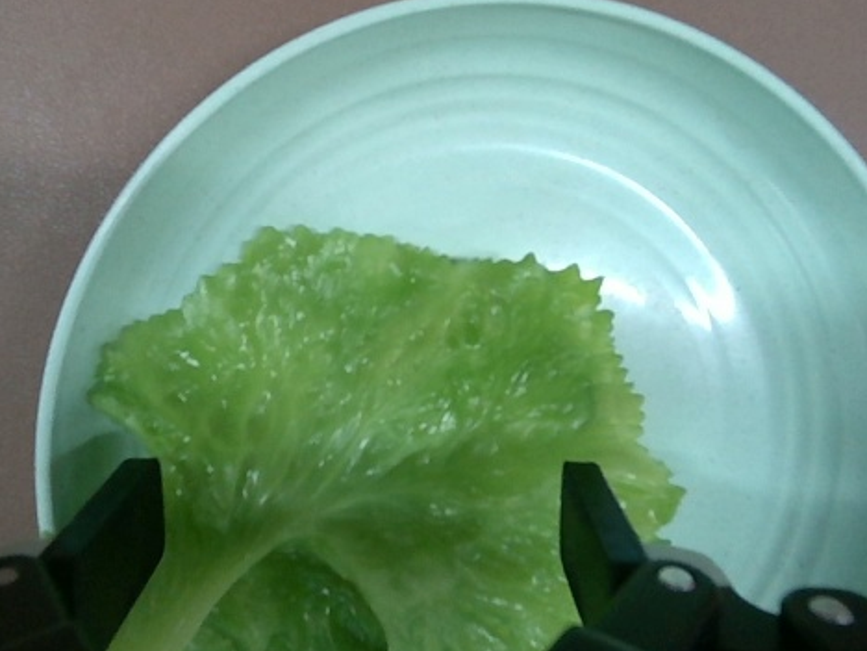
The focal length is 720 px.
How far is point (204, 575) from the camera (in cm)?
14.5
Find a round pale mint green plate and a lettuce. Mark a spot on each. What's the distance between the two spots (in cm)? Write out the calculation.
Round pale mint green plate: at (508, 123), depth: about 17.0 cm
Lettuce: at (360, 407), depth: about 15.8 cm
Difference across the image: about 7.3 cm
Depth difference = 17.0 - 15.8 = 1.2 cm
Total distance = sqrt(difference across the image^2 + depth difference^2) = sqrt(7.3^2 + 1.2^2) = 7.4 cm
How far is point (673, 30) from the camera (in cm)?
15.6
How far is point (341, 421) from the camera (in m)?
0.157
